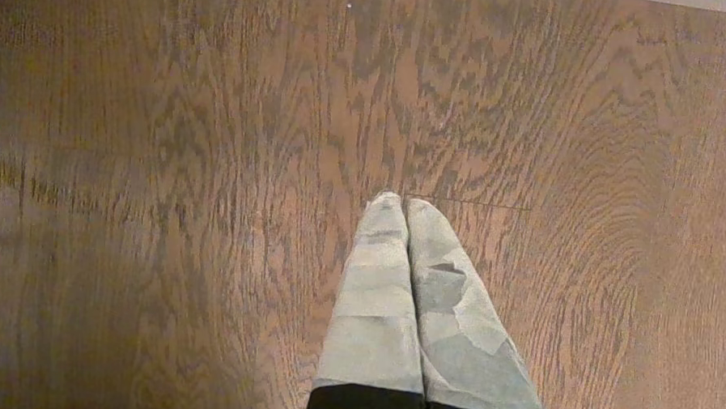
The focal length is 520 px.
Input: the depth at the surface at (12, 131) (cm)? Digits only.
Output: 54.4
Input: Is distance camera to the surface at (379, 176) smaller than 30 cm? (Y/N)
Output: N.
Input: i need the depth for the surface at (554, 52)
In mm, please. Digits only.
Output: 565
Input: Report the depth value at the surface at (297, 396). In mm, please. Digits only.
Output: 584
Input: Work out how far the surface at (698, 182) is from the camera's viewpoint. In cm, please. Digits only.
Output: 58.7
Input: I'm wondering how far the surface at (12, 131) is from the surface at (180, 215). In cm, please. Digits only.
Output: 19.5
